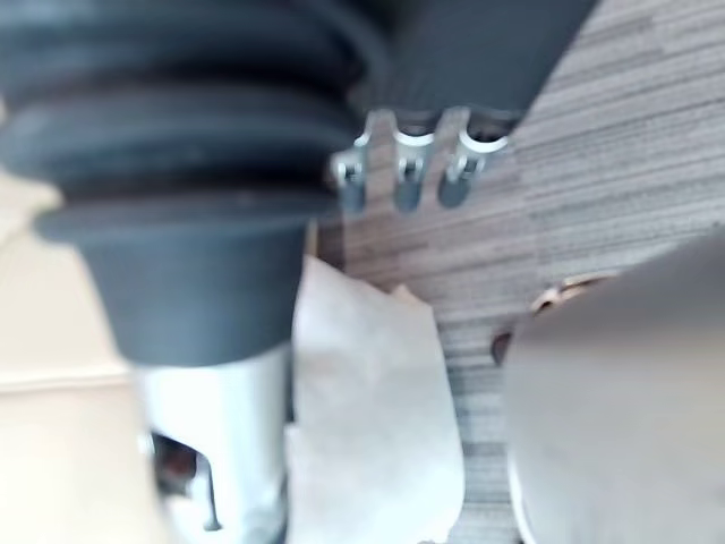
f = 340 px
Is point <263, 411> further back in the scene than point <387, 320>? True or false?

False.

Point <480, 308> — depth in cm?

57.6 centimeters.

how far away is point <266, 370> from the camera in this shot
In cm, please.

8.3 centimeters.

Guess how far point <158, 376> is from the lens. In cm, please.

7.7 centimeters.

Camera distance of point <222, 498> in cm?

9.8 centimeters.

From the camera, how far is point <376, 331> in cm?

40.4 centimeters.

